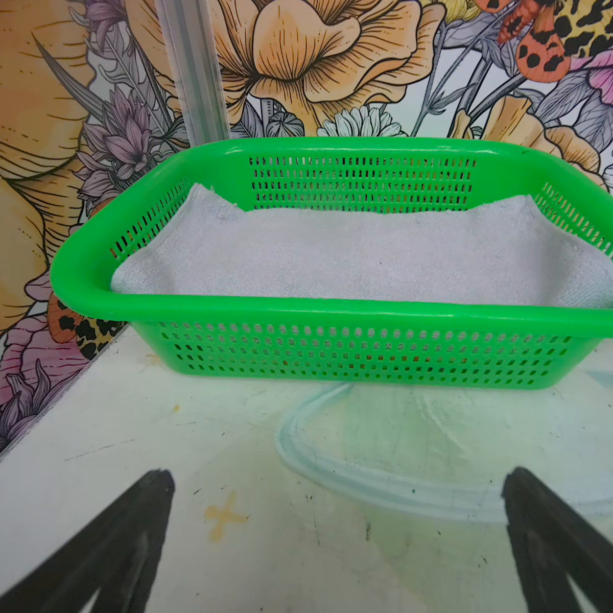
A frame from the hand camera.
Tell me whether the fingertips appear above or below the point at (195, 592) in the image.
Above.
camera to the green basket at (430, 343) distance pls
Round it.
Around 20 centimeters.
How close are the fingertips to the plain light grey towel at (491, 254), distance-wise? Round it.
Around 25 centimeters.
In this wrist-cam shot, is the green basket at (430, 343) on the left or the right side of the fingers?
Right.
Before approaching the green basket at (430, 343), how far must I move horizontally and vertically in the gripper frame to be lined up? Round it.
6 centimeters right, 3 centimeters down.
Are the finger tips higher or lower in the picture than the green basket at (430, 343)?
Lower.
